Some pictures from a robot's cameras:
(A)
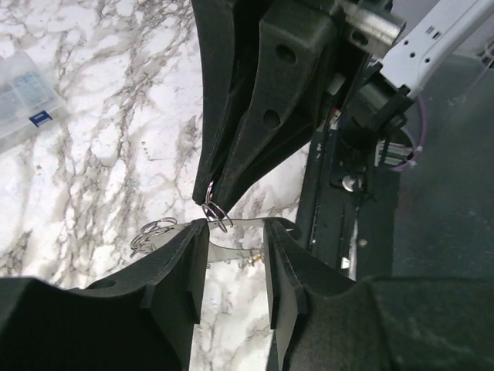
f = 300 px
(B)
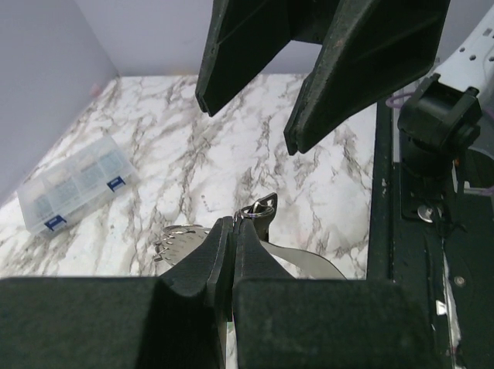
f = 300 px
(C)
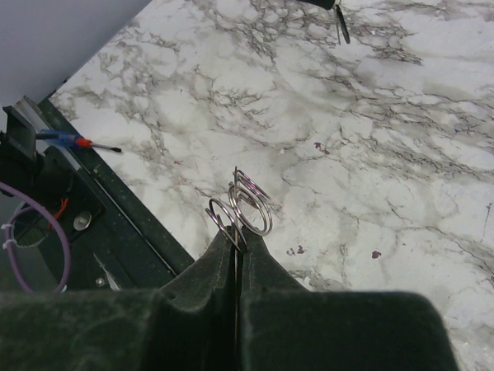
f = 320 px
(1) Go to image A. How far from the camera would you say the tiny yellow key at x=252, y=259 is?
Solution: 17.3 inches
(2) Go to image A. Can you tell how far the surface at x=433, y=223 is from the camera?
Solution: 18.7 inches
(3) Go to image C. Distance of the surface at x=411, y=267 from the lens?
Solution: 12.4 inches
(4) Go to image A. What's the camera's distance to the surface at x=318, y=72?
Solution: 4.5 inches
